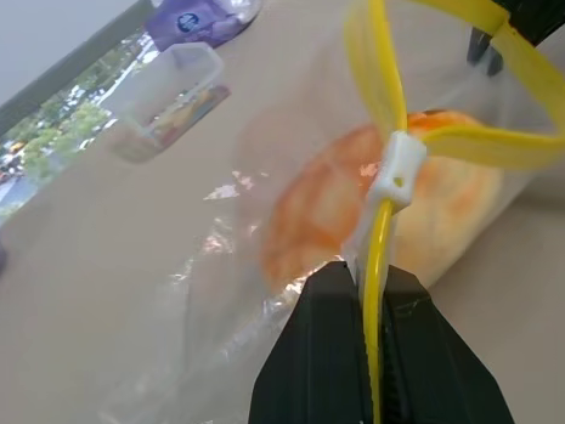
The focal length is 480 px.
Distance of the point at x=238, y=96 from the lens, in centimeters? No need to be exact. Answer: 41
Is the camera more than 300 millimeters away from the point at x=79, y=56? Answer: Yes.
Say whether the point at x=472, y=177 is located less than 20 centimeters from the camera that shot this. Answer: Yes.
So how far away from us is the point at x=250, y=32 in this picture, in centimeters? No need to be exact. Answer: 51
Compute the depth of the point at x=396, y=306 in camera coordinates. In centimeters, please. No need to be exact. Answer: 7
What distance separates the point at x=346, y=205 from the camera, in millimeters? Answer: 157
